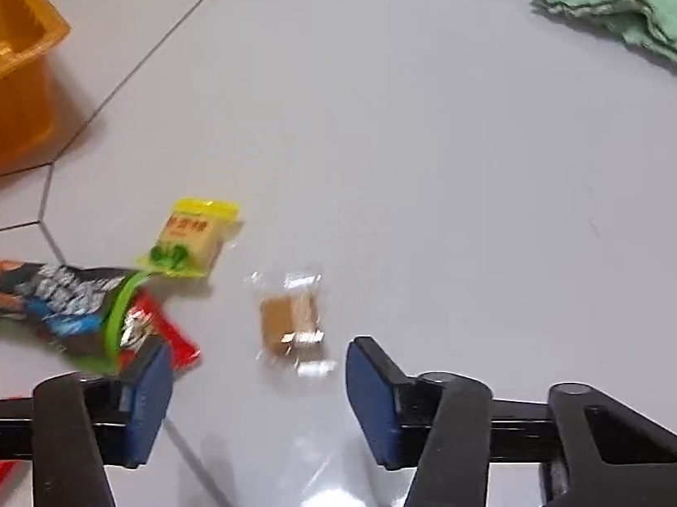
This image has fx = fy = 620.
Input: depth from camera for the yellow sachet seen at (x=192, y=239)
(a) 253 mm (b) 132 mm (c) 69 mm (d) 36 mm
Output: a
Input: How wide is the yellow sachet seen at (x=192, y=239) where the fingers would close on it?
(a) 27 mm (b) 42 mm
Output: a
